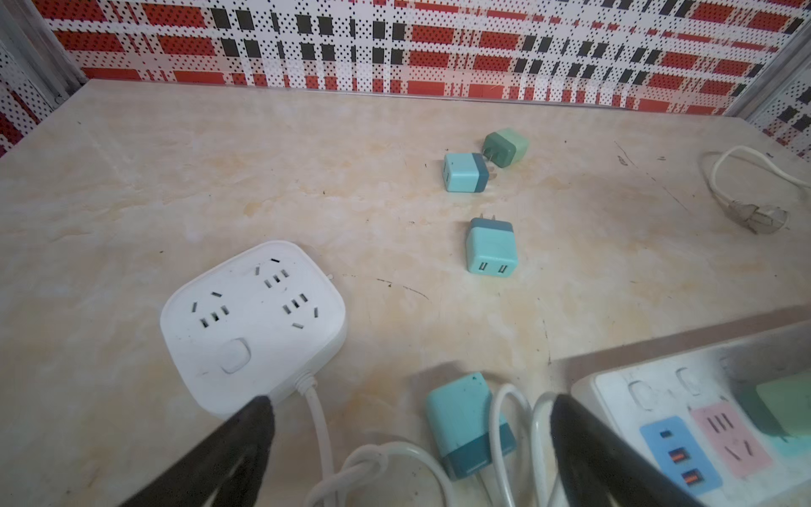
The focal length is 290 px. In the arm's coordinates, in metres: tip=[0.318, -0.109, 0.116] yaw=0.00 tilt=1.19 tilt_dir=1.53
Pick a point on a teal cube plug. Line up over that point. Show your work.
Teal cube plug: at (465, 421)
Spot straight below the gripper: (391, 463)
Gap right in the image ≈ 0.041 m
Gap up in the image ≈ 0.016 m
Image right, in the arm's axes = (cos(yaw), sin(yaw)) = (cos(0.00), sin(0.00)) = (1.000, 0.000)
Image up, in the arm's axes = (-sin(yaw), cos(yaw)) = (0.000, 1.000)
Move = gap right · image right + gap up · image up = 0.041 · (1.000, 0.000) + 0.016 · (0.000, 1.000) = (0.041, 0.016) m
Target = tip + move = (0.318, -0.109) + (0.041, 0.016) = (0.359, -0.093) m
Distance to move = √(0.041² + 0.016²) = 0.044 m
Lined up before the move (within 0.02 m)? 0.044 ≥ 0.02, so no
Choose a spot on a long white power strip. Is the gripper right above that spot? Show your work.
Long white power strip: at (623, 385)
Spot straight below the gripper: (391, 463)
Gap right in the image ≈ 0.149 m
Gap up in the image ≈ 0.036 m
Image right, in the arm's axes = (cos(yaw), sin(yaw)) = (cos(0.00), sin(0.00)) = (1.000, 0.000)
Image up, in the arm's axes = (-sin(yaw), cos(yaw)) = (0.000, 1.000)
Move = gap right · image right + gap up · image up = 0.149 · (1.000, 0.000) + 0.036 · (0.000, 1.000) = (0.149, 0.036) m
Target = tip + move = (0.318, -0.109) + (0.149, 0.036) = (0.467, -0.073) m
Distance to move = √(0.149² + 0.036²) = 0.153 m
Lined up (within 0.02 m)? 0.153 ≥ 0.02, so no
